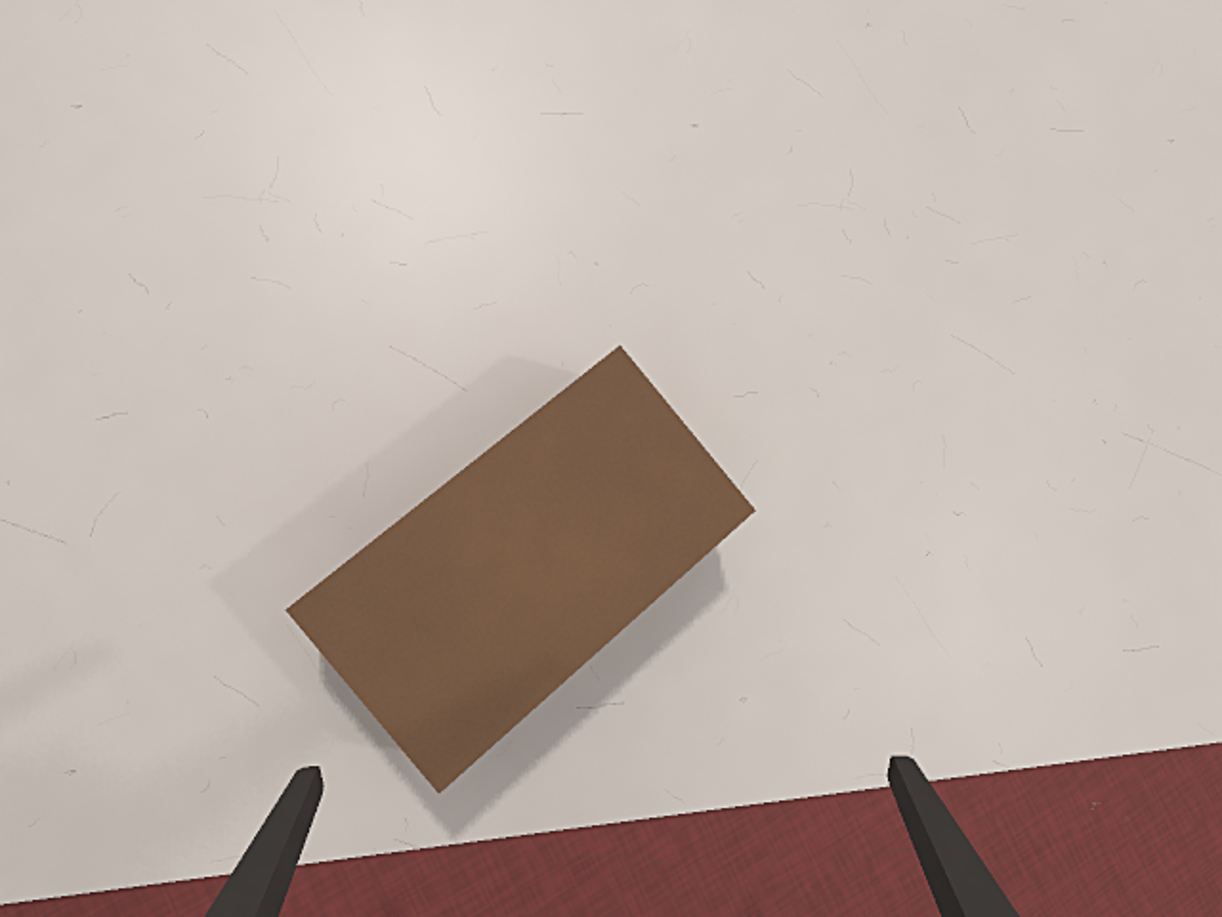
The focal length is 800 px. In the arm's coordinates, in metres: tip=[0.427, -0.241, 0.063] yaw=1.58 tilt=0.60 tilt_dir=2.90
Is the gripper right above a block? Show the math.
Block: pixel (522, 568)
Going straight down, the gripper lands at: (546, 681)
Gap right in the image: about -0.010 m
Gap up in the image: about 0.030 m
Image right, in the arm's axes = (cos(yaw), sin(yaw)) = (cos(1.58), sin(1.58)) = (-0.009, 1.000)
Image up, in the arm's axes = (-sin(yaw), cos(yaw)) = (-1.000, -0.009)
Move = gap right * image right + gap up * image up = -0.010 * (-0.009, 1.000) + 0.030 * (-1.000, -0.009) = (-0.030, -0.010) m
New position = tip + move = (0.427, -0.241) + (-0.030, -0.010) = (0.397, -0.251) m
Length of the move = sqrt((-0.030)^2 + (-0.010)^2) = 0.032 m
Lined up (within 0.02 m)? 0.032 >= 0.02, so no
